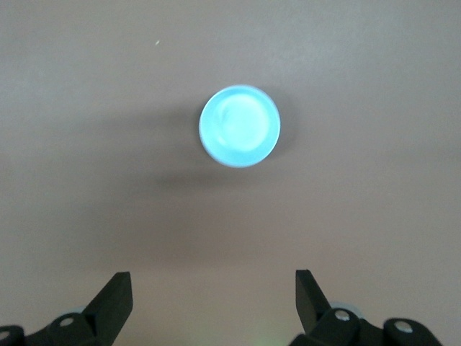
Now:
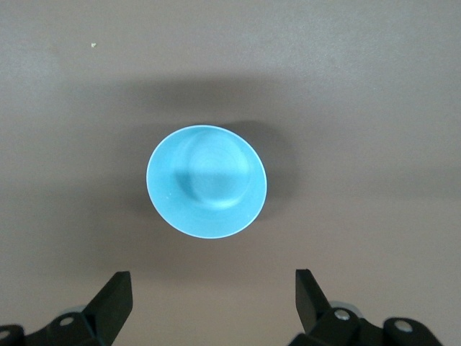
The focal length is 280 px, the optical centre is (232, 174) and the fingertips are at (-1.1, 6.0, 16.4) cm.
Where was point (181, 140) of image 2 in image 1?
[218, 103]
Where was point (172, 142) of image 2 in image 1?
[212, 104]
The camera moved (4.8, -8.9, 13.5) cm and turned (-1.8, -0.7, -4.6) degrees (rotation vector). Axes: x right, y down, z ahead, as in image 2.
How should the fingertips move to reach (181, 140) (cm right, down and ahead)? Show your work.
Same point in image 1: (218, 103)
Lens distortion: small
Without the rotation = (218, 103) rotated by (1.8, 0.7, 4.6) degrees = (227, 93)
Shift in y = 93 - 140 = -47 px
Pixels from centre = 93 - 174 = -81 px
Depth = (focal length · move down - pixels from centre · move ahead) / shift = (280 · (-8.9) - (-81) · 13.5) / (-47) = (-2492 - (-1093.5)) / (-47) = -1398.5 / (-47) = 29.8 cm
Right of the camera = (x - centre x) · depth / focal length = (181 - 232) · 29.8 / 280 = -5.4 cm
Down from the camera = (y - centre y) · depth / focal length = (140 - 174) · 29.8 / 280 = -3.6 cm
From the fingertips = (right, down, depth) - fingertips = (-5.4, -3.6, 29.8) - (-1.1, 6.0, 16.4) = (-4.3, -9.6, 13.4) cm
If I closed now, would that point be between the fingertips? no
